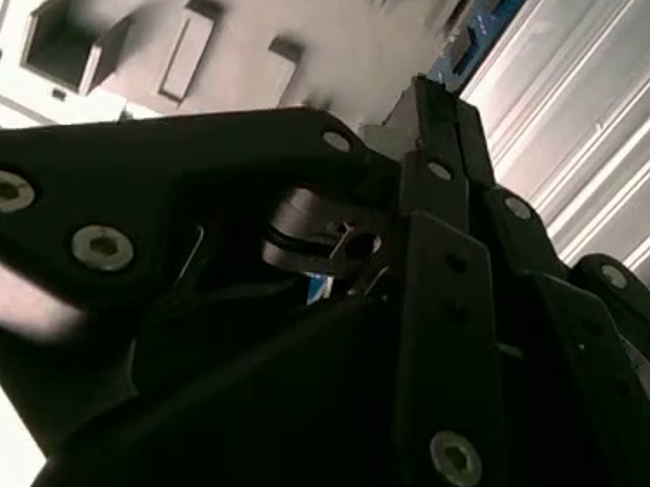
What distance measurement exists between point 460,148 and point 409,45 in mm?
233

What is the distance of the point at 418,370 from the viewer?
0.077 metres

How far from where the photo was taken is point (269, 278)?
11.5cm

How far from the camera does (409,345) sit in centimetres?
8.0

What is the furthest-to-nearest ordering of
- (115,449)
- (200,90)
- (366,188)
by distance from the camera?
(200,90), (366,188), (115,449)

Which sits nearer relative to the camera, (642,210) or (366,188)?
(366,188)

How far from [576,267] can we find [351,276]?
0.042m

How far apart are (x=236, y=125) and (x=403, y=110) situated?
59mm

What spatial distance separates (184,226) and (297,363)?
0.089 ft

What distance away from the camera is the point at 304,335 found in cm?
8.3

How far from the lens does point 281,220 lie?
0.373 ft

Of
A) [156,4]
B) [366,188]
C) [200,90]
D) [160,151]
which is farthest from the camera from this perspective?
[200,90]

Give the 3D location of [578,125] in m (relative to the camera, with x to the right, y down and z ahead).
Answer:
(0.145, -0.067, 0.377)

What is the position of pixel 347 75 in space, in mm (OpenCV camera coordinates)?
(12, -92, 370)

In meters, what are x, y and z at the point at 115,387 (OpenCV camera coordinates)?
(-0.022, 0.015, 0.078)

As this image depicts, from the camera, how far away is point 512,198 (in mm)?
130

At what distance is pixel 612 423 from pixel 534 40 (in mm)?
310

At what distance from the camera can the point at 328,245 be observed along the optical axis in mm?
118

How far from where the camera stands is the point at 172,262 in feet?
0.271

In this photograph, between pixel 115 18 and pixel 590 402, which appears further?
pixel 115 18

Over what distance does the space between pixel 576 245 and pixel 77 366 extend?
39.6 cm

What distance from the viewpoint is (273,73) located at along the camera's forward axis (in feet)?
1.193

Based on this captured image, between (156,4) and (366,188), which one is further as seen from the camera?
(156,4)
